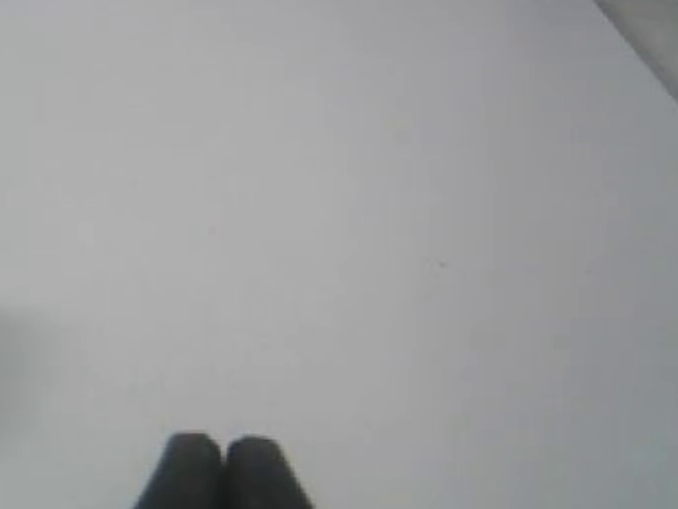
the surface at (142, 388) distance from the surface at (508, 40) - 39 cm
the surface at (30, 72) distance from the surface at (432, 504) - 37 cm
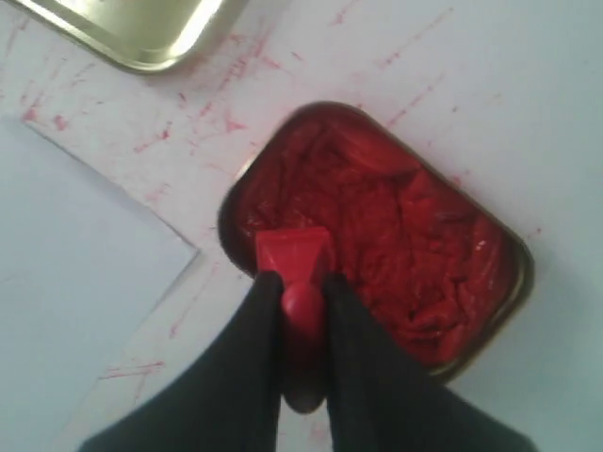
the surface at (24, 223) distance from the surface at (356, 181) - 15 cm
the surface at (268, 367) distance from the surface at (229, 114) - 14 cm
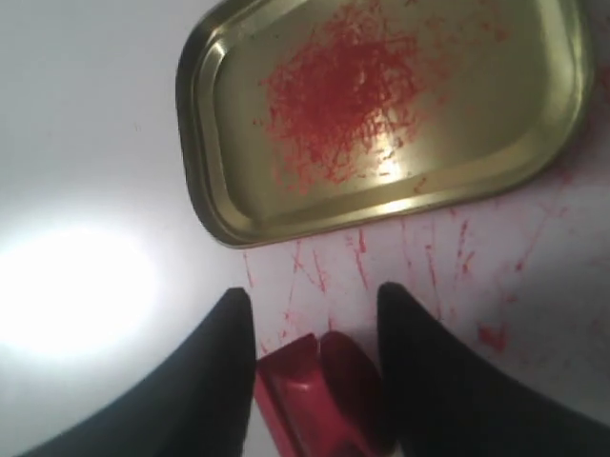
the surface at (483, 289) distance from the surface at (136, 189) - 16 cm
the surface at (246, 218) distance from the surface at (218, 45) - 7 cm
